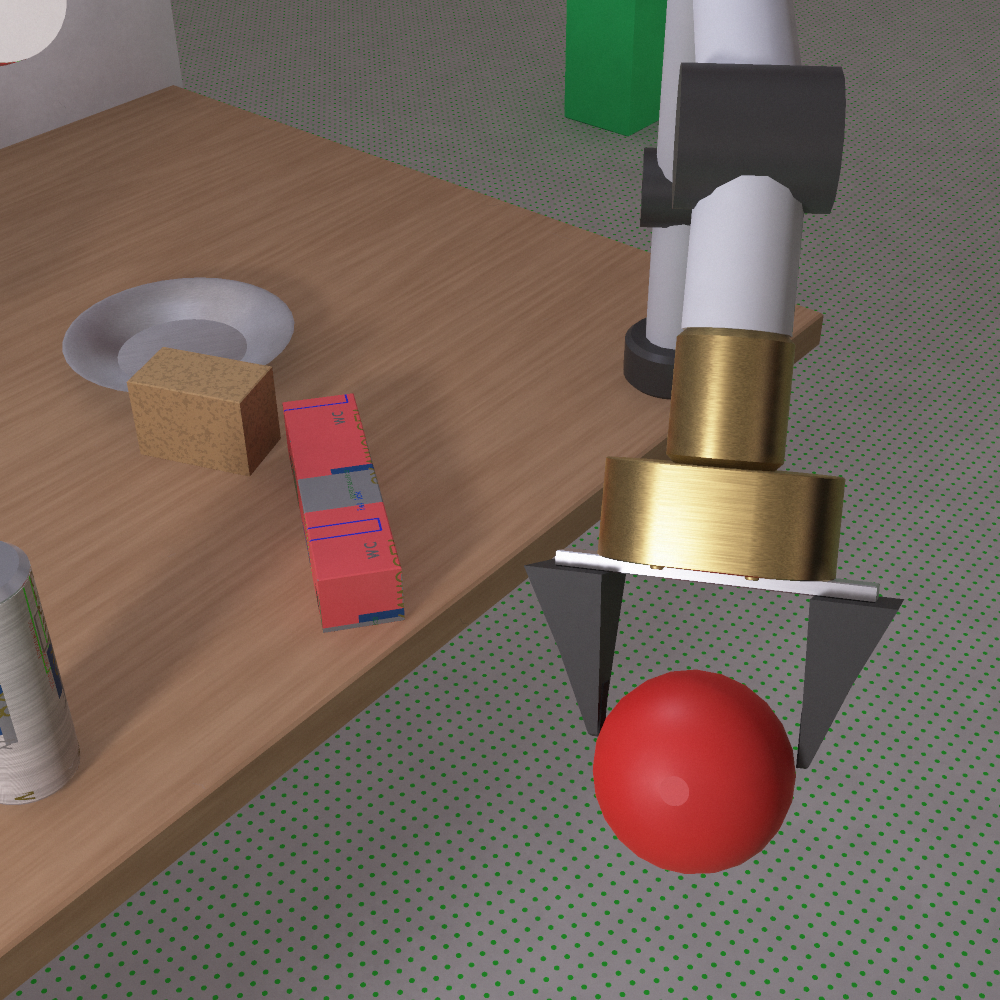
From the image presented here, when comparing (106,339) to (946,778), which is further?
(946,778)

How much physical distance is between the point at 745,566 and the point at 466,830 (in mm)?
1092

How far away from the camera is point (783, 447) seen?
20.05 inches

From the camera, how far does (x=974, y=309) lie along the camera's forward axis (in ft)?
7.917

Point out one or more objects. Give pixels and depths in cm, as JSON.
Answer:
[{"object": "box", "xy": [342, 515], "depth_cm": 82.7}]

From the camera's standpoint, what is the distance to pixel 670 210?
0.916 meters

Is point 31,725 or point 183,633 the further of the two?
point 183,633

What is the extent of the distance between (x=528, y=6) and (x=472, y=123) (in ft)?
2.603

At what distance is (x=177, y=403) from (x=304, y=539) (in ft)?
0.417

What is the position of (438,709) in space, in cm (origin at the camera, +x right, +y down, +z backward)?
(-7.2, 24.7, -166.7)

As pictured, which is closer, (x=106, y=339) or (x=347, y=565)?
(x=347, y=565)

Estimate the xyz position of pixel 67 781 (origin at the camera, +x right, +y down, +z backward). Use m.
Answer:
(-0.217, 0.142, -0.711)

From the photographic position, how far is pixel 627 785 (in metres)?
0.497

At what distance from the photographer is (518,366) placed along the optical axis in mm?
1033

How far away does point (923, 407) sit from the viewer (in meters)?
2.173

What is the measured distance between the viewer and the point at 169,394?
90.6 cm

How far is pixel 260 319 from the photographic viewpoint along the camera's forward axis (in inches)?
42.02

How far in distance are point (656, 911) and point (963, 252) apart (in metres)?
1.592
